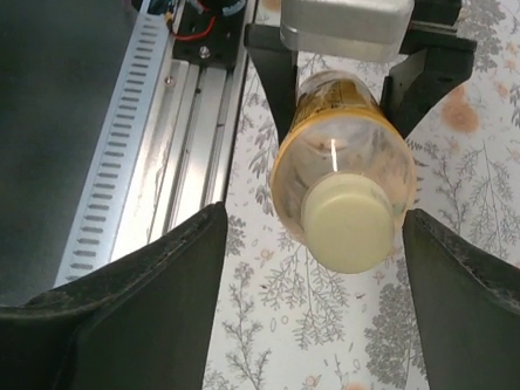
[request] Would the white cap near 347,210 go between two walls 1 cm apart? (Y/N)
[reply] N.
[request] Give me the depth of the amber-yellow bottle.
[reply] Estimated at 16.6 cm.
